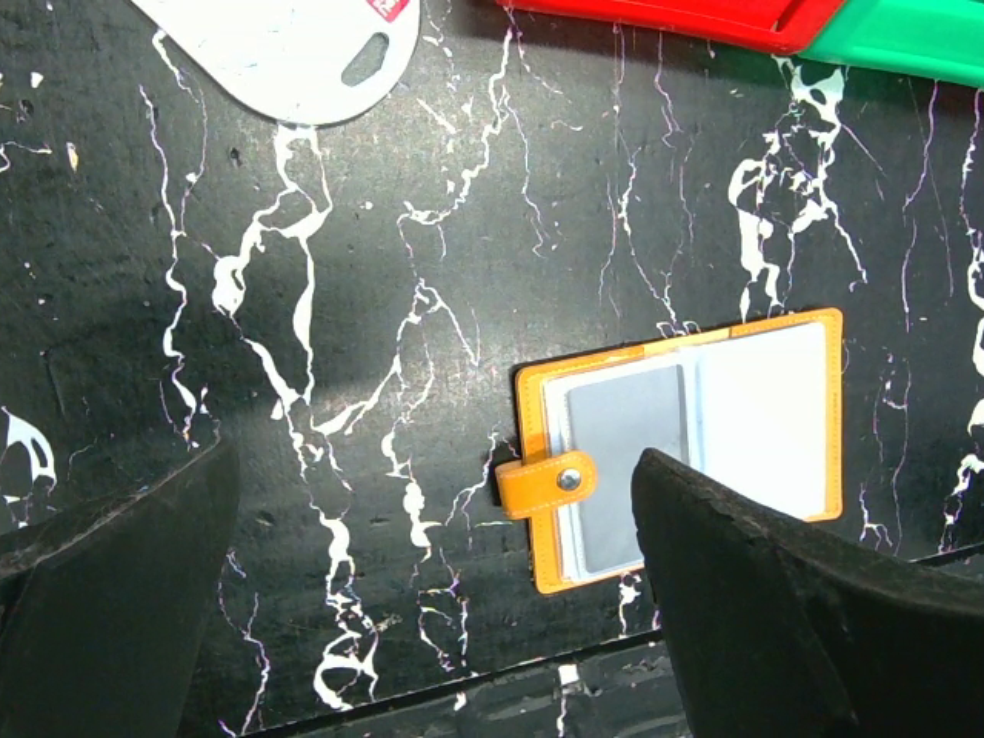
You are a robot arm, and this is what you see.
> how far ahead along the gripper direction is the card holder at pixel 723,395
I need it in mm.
99 mm
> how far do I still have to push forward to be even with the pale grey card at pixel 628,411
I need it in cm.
8.6 cm
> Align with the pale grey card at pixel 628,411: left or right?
Right
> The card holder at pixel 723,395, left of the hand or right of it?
Right
